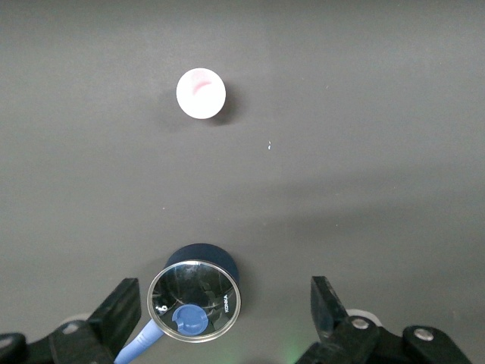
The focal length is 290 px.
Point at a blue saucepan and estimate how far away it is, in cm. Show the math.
Location: (204, 252)
Opposite edges: (148, 296), (224, 332)
Apparent size = sqrt((224 - 148)^2 + (332 - 296)^2) = 84 px
Physical size ≈ 16.0 cm
Distance = focal length * physical size / apparent size = 290 * 16.0 / 84 = 55.2 cm
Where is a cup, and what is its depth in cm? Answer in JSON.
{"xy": [201, 93], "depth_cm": 52.5}
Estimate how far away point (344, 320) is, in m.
0.110
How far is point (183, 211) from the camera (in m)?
0.582
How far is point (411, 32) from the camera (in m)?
0.510
